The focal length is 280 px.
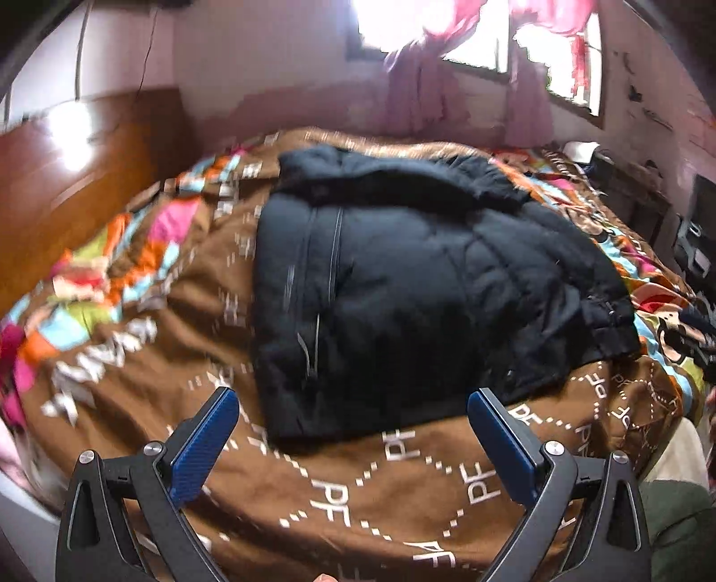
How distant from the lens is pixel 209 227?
0.545 metres

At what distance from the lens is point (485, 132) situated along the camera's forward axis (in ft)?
3.786

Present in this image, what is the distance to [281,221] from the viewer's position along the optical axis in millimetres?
328

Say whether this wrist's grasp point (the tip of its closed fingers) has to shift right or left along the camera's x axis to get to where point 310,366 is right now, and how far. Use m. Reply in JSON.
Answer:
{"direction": "left", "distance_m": 0.033}

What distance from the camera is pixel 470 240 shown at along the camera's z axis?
0.320 meters

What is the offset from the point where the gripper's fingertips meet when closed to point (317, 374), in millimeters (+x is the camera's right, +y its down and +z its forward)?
(-27, 13, 74)

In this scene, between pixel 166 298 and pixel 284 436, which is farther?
pixel 166 298

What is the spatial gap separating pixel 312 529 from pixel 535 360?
0.222m

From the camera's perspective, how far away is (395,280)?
0.823 feet

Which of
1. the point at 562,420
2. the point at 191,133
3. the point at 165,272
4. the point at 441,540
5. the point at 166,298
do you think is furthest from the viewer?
the point at 191,133

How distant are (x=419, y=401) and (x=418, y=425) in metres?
0.019

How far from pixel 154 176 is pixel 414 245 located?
1.143 m

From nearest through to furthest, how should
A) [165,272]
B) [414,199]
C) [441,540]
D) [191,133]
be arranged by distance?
1. [441,540]
2. [414,199]
3. [165,272]
4. [191,133]

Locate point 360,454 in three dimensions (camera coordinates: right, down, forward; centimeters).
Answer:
(0.5, 10.5, 18.3)

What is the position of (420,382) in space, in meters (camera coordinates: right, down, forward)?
(0.052, 0.055, 0.205)

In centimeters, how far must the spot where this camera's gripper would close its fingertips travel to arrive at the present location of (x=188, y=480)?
8.7

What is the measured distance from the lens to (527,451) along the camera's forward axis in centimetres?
6.4

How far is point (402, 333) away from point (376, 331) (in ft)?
0.069

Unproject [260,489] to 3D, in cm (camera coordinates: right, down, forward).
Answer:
(-6.0, 11.6, 14.5)

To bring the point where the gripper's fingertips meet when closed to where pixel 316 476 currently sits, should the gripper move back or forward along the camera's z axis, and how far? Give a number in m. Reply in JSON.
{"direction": "forward", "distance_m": 0.036}

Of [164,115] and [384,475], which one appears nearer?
[384,475]

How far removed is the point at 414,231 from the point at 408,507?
276 mm

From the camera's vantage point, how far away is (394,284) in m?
0.248

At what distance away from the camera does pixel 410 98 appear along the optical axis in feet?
3.290

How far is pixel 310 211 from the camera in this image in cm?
35.1

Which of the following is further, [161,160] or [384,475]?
[161,160]

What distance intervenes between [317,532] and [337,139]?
1.199 metres
